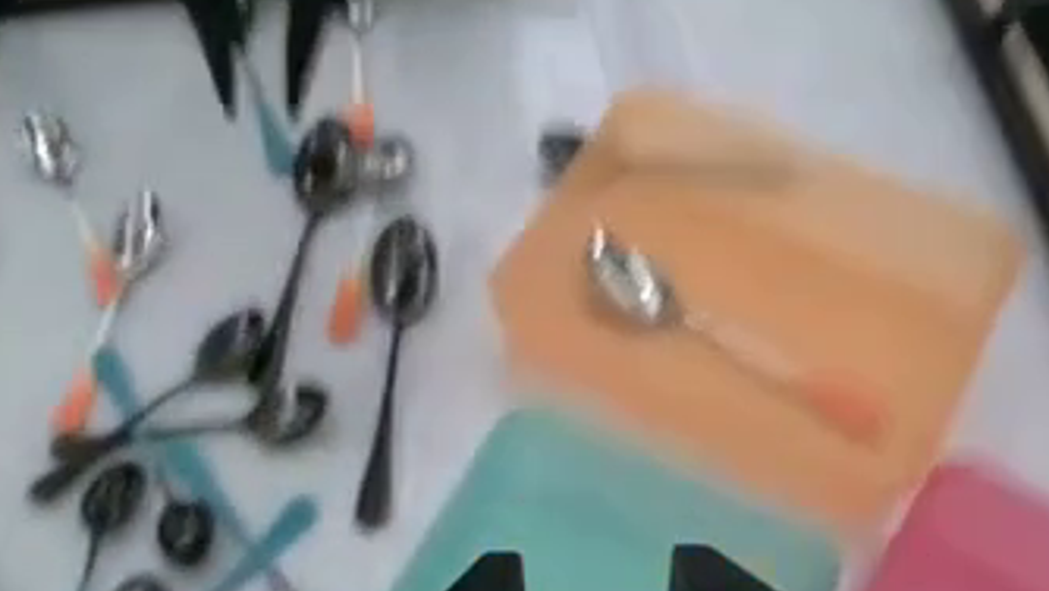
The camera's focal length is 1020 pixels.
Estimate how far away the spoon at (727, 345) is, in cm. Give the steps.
Actual size: about 20.4 cm
Opposite edges: (588, 256), (874, 439)
Apparent size = sqrt((874 - 588)^2 + (439 - 256)^2) = 340 px
Depth = focal length * actual size / apparent size = 1020 * 20.4 / 340 = 61.2 cm
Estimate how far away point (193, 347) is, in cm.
64.5
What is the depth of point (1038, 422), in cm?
58.5
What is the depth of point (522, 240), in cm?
62.3
